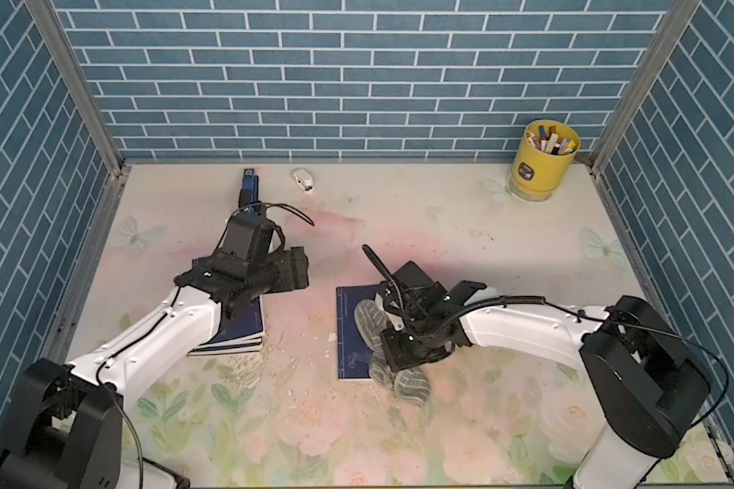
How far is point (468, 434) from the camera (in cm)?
84.3
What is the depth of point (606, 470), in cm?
59.1
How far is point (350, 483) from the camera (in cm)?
79.1
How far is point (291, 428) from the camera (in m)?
0.846
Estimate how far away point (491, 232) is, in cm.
110.8
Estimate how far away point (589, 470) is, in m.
0.620
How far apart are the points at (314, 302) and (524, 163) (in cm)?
54.1
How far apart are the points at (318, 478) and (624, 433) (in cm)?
47.6
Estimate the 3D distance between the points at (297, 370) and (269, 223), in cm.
33.0
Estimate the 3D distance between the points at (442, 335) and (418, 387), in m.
0.234
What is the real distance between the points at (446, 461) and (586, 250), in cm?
55.6
